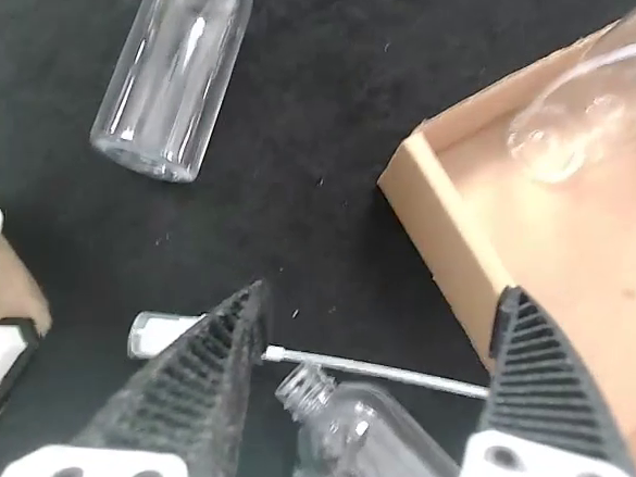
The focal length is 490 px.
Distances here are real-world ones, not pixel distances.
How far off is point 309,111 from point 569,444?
0.177 m

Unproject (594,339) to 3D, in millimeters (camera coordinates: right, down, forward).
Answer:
(121, 44, 220)

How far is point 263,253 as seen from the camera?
0.696ft

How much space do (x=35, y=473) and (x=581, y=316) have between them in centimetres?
21.7

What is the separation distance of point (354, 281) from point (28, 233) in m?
0.138

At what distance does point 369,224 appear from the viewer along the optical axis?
0.219 metres

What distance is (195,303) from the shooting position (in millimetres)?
206

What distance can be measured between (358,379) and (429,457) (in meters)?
0.042

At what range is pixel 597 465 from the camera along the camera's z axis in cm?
7.4

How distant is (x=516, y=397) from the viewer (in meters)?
0.090

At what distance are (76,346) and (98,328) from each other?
0.035ft

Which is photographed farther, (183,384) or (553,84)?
(553,84)

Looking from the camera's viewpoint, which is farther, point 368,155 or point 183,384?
point 368,155

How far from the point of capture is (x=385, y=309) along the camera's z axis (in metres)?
0.213

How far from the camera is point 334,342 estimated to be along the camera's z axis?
20.9 cm

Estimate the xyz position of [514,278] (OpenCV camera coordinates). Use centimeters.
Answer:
(8.7, 1.8, 22.1)

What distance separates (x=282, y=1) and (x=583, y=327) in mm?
202

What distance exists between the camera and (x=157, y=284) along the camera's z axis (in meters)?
0.206

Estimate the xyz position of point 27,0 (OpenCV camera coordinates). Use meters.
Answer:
(-0.131, -0.108, 0.220)

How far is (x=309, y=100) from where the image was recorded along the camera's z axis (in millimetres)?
225
